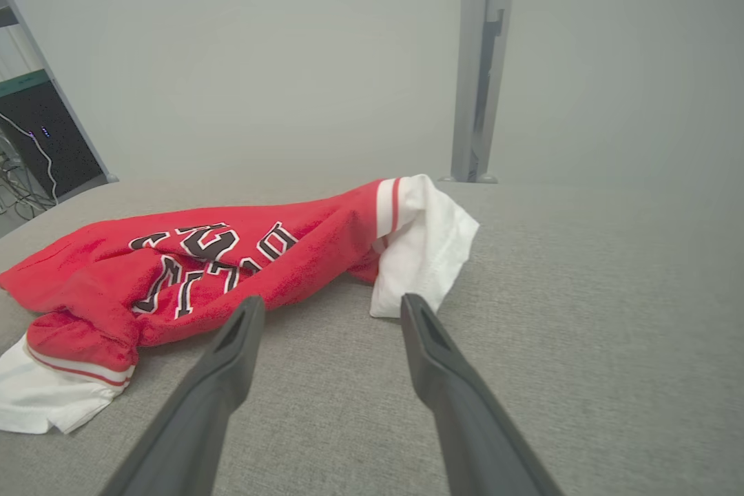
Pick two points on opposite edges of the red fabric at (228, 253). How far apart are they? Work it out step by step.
True size ≈ 23.8 cm
Endpoints: (31, 325), (375, 201)
Apparent size = √((375 - 31)² + (325 - 201)²) = 366 px
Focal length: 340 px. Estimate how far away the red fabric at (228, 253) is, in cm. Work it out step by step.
Depth = focal length × true size / apparent size = 340 × 23.8 / 366 = 22.1 cm
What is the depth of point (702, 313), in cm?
20.1
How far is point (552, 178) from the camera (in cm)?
61.3
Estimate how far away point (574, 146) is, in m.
0.566
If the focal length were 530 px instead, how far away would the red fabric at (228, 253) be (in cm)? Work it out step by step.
Depth = focal length × true size / apparent size = 530 × 23.8 / 366 = 34.5 cm
